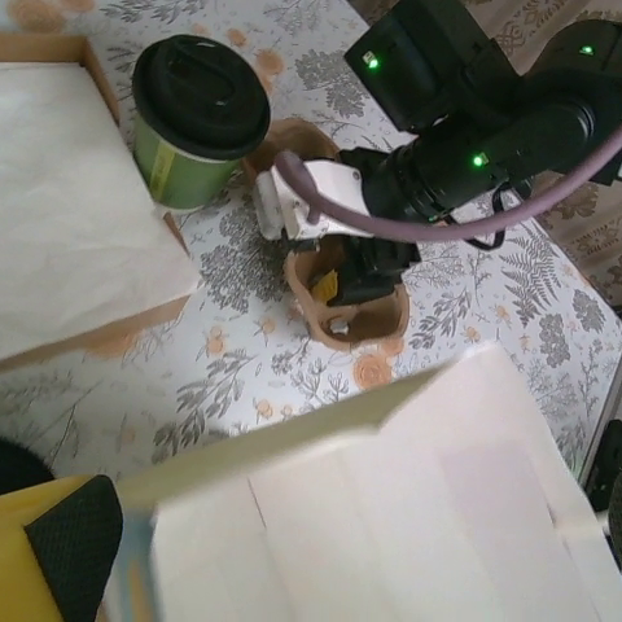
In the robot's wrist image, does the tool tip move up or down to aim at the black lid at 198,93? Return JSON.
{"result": "up"}
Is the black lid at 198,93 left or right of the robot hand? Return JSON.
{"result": "left"}
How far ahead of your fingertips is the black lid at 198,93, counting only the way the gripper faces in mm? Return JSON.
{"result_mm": 271}
